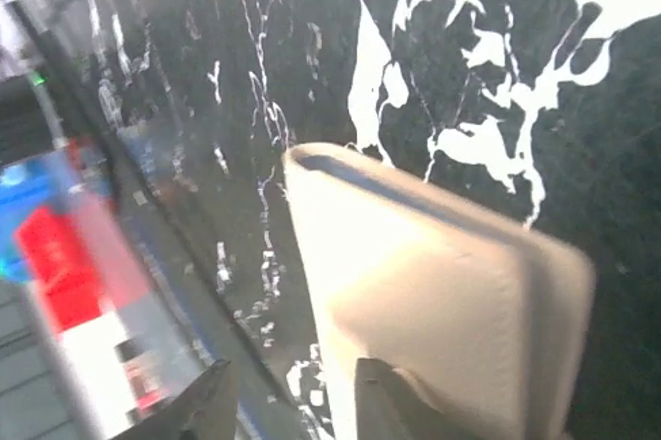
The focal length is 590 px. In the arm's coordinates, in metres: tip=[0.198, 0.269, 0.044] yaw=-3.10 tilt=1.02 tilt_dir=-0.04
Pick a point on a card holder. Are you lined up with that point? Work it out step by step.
Card holder: at (433, 281)
Spot straight below the gripper: (327, 336)
Offset right in the picture ≈ 0.028 m
Offset up in the picture ≈ 0.042 m
Picture right, in the arm's axes = (cos(yaw), sin(yaw)) = (cos(-3.10), sin(-3.10)) = (-0.999, -0.042)
Picture up, in the arm's axes = (-sin(yaw), cos(yaw)) = (0.042, -0.999)
Move = offset right × picture right + offset up × picture up = 0.028 × (-0.999, -0.042) + 0.042 × (0.042, -0.999) = (-0.026, -0.043) m
New position = tip + move = (0.198, 0.269) + (-0.026, -0.043) = (0.172, 0.226) m
Length of the move = √((-0.026)² + (-0.043)²) = 0.050 m
Lined up (within 0.02 m)? 0.050 ≥ 0.02, so no
